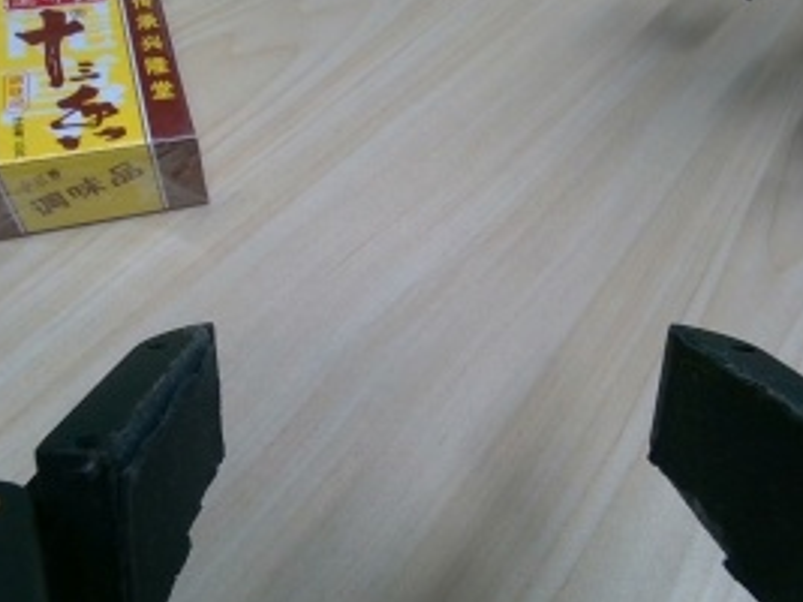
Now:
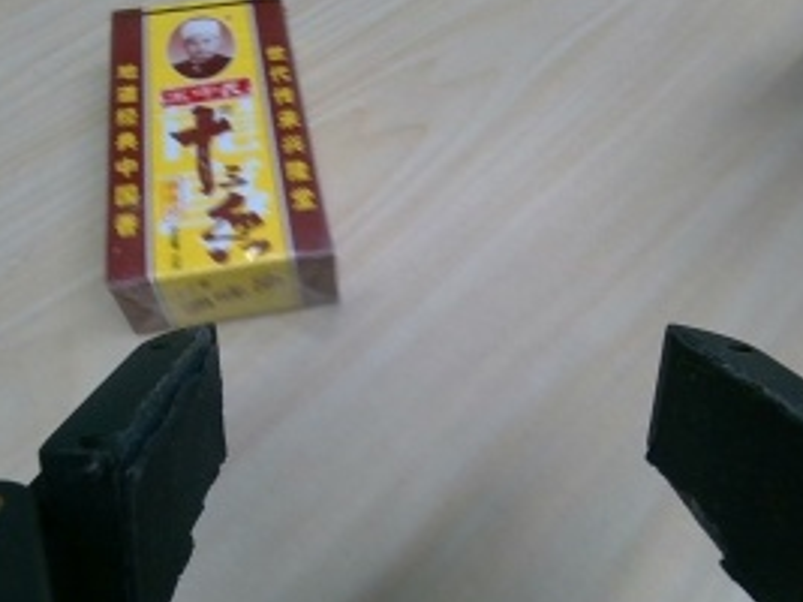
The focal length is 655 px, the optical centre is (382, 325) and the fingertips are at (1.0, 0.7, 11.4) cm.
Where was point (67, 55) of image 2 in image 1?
out of view
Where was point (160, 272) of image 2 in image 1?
[1, 160]
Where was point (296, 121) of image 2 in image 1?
[155, 23]
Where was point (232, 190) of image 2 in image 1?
[84, 83]
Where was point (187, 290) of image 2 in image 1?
[35, 182]
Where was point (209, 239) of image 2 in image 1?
[57, 127]
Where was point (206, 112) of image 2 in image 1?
[55, 15]
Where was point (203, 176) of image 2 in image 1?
[51, 71]
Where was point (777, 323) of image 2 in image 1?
[648, 209]
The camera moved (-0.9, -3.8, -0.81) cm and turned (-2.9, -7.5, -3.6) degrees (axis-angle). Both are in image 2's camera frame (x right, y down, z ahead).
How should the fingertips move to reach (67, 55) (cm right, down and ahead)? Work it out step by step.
In image 1: out of view, so can't triangulate
Depth by eye ≈ 24.7 cm
Right of the camera ≈ -12.0 cm
Down from the camera ≈ -10.3 cm
Offset = (right, down, depth) - fingertips = (-12.0, -10.3, 24.7) - (1.0, 0.7, 11.4) = (-13.0, -11.0, 13.3) cm
Between the fingers? no
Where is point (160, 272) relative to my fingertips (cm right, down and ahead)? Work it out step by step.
In image 1: (1, 160)
Lens distortion: small
Without the rotation = (1, 160) rotated by (2.9, 7.5, 3.6) degrees = (115, 116)
Parallax in y = 116 - 272 = -156 px
Pixels from centre = 116 - 325 = -209 px
Depth = (focal length × move down - pixels from centre × move ahead) / parallax = (655 × (-3.8) - (-209) × (-0.81)) / (-156) = (-2489 - 169.29) / (-156) = -2658.29 / (-156) = 17.0 cm
Right of the camera = (x - centre x) × depth / focal length = (160 - 382) × 17.0 / 655 = -5.8 cm
Down from the camera = (y - centre y) × depth / focal length = (272 - 325) × 17.0 / 655 = -1.4 cm
Offset = (right, down, depth) - fingertips = (-5.8, -1.4, 17.0) - (1.0, 0.7, 11.4) = (-6.8, -2.1, 5.6) cm
Between the fingers? no
